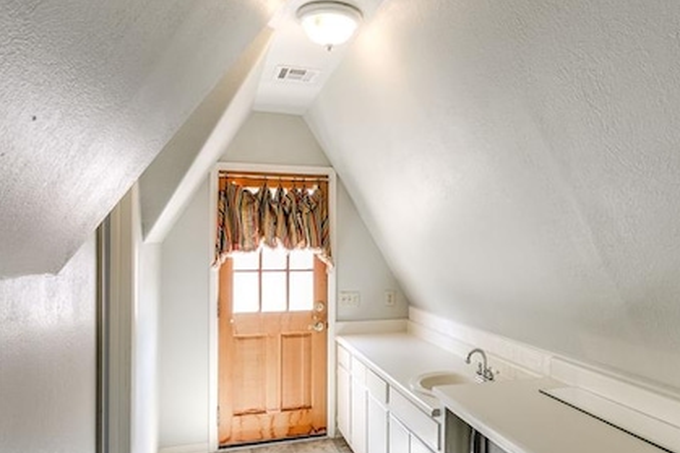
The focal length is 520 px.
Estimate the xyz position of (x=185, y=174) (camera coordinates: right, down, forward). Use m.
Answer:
(-0.77, -0.26, 2.69)

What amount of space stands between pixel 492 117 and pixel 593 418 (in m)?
1.14

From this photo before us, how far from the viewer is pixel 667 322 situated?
158 cm

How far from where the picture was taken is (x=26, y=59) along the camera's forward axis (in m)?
0.56

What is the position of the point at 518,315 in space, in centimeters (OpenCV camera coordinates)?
(88, 44, 246)

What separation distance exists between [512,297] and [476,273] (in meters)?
0.25

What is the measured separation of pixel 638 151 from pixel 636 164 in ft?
0.14

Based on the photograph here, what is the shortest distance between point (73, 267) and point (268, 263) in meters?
2.45

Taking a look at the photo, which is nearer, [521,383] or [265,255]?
[521,383]

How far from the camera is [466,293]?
2871 millimetres

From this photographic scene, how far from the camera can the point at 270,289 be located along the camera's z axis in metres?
3.96

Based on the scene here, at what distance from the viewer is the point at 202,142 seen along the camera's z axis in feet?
8.37

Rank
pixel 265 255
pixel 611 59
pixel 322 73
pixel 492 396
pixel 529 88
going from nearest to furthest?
pixel 611 59, pixel 529 88, pixel 492 396, pixel 322 73, pixel 265 255

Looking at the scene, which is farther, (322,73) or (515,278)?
(322,73)

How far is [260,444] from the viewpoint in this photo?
3.93m

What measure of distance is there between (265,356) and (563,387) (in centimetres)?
233

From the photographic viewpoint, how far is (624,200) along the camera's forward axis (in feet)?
4.72

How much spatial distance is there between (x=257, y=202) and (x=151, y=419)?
1570 millimetres

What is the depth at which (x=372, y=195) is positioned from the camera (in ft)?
11.1

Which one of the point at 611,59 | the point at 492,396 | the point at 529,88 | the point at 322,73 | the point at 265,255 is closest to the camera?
the point at 611,59

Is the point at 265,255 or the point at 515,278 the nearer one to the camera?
the point at 515,278

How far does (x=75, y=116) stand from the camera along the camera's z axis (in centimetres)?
78

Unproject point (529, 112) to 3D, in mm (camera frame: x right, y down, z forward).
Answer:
(585, -349, 1541)
